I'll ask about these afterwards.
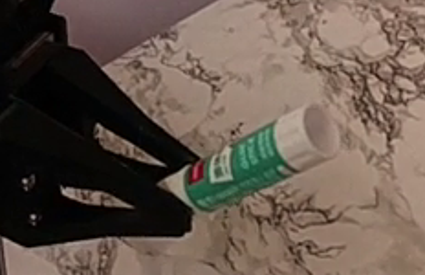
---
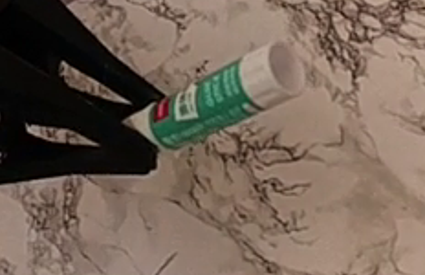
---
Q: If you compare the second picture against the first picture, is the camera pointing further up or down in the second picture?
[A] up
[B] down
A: [B] down
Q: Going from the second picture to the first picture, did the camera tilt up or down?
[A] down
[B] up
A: [B] up
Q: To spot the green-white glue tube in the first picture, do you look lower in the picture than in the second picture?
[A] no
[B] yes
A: [B] yes
